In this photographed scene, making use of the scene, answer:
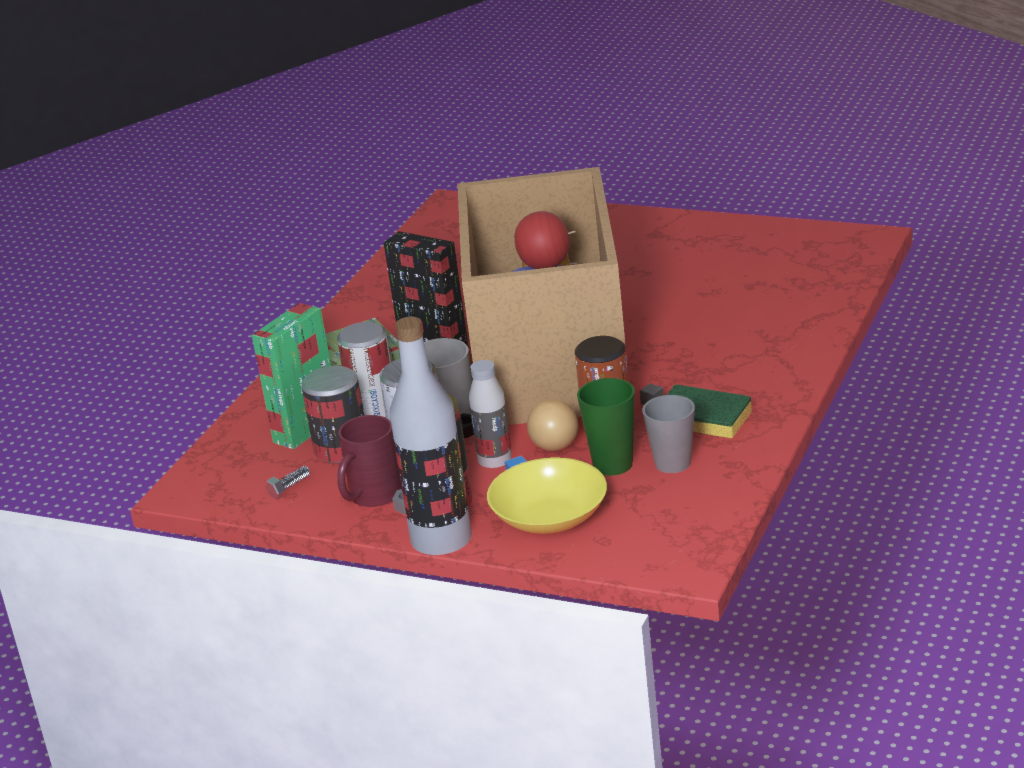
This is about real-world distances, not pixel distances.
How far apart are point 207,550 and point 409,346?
0.330 m

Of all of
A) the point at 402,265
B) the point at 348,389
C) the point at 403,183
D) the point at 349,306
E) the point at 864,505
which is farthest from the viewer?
the point at 403,183

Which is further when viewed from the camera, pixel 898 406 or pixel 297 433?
pixel 898 406

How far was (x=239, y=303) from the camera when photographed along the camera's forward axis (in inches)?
182.66

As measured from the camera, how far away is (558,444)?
261.6cm

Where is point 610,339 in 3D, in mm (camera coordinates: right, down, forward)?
(127, -57, 2635)

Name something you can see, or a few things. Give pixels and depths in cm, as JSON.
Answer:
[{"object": "bolt", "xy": [286, 482], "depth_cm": 262.2}, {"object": "mug", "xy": [368, 461], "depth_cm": 254.6}]

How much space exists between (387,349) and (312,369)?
103 mm

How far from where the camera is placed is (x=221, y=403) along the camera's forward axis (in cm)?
425.8

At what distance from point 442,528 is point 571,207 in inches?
24.37

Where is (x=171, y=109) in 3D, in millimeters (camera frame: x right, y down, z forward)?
(-948, -764, 5690)

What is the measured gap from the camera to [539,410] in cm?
261.7

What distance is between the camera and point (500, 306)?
2.625 m

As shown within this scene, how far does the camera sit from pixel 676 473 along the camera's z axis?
8.435 ft

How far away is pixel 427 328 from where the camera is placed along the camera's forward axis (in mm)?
2876

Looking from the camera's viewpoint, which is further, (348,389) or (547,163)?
(547,163)

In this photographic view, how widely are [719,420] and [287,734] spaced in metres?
0.689

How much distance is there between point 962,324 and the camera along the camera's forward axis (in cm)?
420.6
